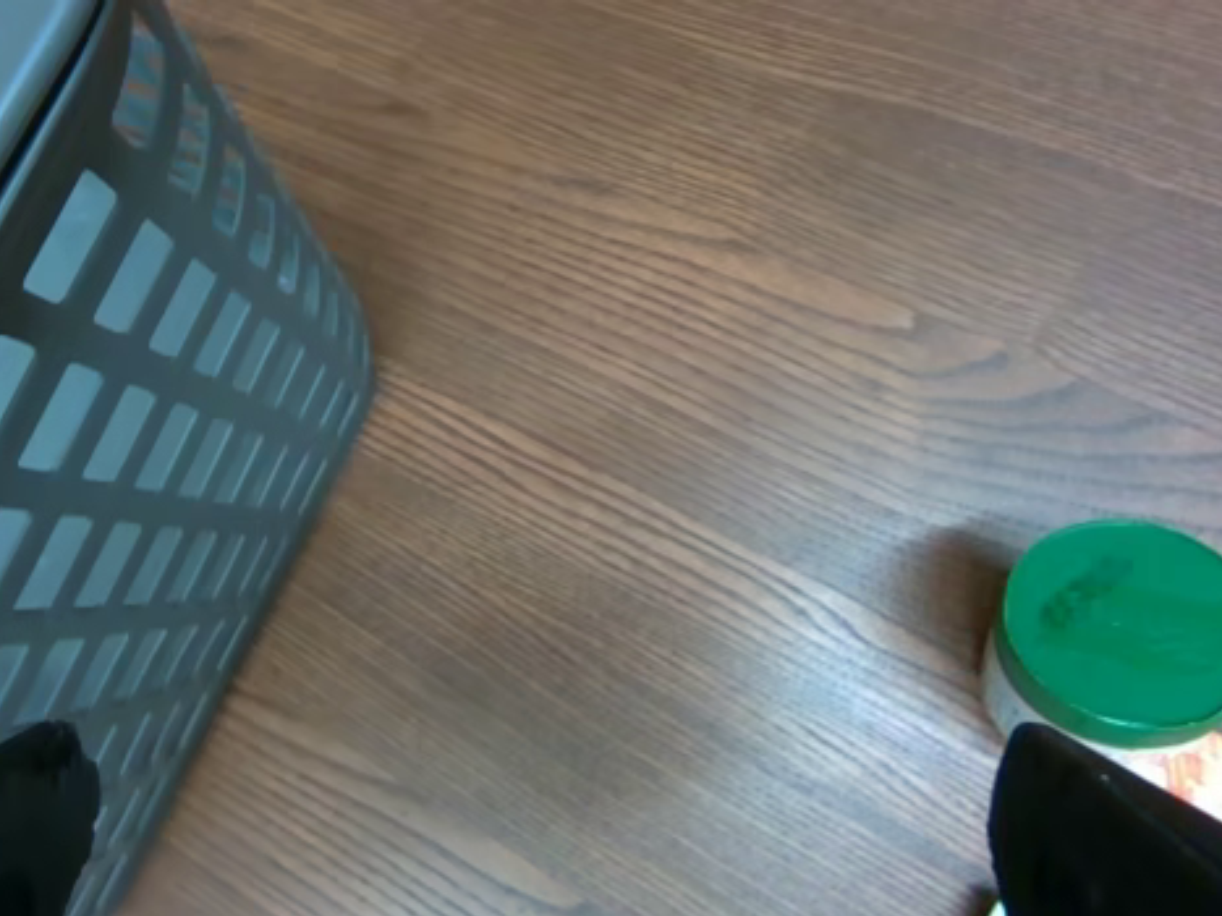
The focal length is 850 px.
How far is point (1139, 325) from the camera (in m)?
0.34
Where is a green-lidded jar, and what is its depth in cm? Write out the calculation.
Location: (1129, 642)
Opposite edges: (1127, 522), (1127, 747)
Size in the image = 747 - 522 = 225 px
True size ≈ 6.7 cm
Distance from the camera = focal length · true size / size in the image = 850 · 6.7 / 225 = 25.3 cm
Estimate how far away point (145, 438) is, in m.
0.22
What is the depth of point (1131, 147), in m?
0.35
